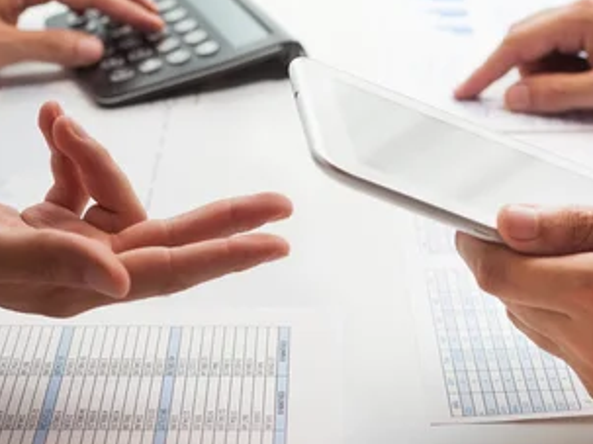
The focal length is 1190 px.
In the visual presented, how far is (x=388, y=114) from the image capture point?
0.68 metres

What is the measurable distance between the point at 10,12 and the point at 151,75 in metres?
0.14

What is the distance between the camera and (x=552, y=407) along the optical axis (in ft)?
2.11

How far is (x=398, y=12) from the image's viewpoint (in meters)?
1.03

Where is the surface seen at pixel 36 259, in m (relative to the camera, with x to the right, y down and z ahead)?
(-0.13, 0.02, 0.59)

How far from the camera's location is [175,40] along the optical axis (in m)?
0.95

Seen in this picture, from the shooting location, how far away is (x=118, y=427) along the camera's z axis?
24.7 inches

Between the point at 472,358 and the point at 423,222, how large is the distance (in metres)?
0.14

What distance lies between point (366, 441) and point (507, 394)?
9 centimetres

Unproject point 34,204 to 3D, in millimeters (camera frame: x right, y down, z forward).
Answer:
(-164, -11, 748)

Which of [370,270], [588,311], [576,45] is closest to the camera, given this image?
[588,311]

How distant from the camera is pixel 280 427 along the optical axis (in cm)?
63

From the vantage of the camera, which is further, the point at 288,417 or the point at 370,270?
the point at 370,270

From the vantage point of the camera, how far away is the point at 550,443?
623 millimetres

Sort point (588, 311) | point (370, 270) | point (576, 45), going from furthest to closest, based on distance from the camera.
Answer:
point (576, 45) > point (370, 270) > point (588, 311)

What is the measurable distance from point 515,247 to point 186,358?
194 mm

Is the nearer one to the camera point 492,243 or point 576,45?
point 492,243

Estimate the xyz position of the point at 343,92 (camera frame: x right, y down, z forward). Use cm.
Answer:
(3, -7, 68)

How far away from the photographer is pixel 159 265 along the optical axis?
61cm

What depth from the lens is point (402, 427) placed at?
63 centimetres

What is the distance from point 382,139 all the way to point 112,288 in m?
0.17

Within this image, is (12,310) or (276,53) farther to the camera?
(276,53)

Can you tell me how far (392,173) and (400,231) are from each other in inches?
6.6
